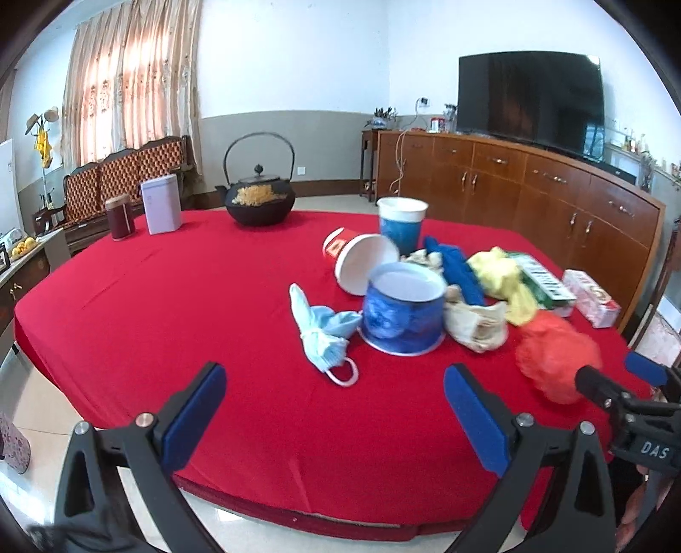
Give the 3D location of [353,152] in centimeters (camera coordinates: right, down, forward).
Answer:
(22.8, -151.9, 258.3)

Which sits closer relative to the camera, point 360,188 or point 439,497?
point 439,497

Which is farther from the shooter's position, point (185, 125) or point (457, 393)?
point (185, 125)

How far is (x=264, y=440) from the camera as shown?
14.7 cm

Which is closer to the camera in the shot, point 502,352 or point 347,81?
point 502,352

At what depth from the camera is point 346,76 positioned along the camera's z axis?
210.0 cm

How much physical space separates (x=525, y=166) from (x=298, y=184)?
221.1cm

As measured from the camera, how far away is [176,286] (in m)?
0.30

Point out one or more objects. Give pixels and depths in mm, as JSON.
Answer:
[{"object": "light blue face mask", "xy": [323, 335], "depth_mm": 189}, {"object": "tin", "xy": [160, 204], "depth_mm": 463}, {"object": "jar", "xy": [120, 217], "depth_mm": 454}, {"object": "blue paper bowl", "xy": [402, 312], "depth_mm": 198}, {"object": "tipped red-and-white cup", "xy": [360, 259], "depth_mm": 275}, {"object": "black teapot", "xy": [259, 199], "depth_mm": 449}]

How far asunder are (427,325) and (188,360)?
0.21m

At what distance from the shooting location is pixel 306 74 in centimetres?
198.4

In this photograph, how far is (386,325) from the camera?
0.21m

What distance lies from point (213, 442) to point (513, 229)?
4.878 feet

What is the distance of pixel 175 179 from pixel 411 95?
2.62 metres

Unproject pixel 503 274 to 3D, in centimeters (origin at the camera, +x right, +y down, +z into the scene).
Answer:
(19.6, -1.8, 25.4)

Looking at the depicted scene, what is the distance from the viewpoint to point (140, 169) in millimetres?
1789

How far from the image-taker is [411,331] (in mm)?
203

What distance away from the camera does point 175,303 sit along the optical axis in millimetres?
271
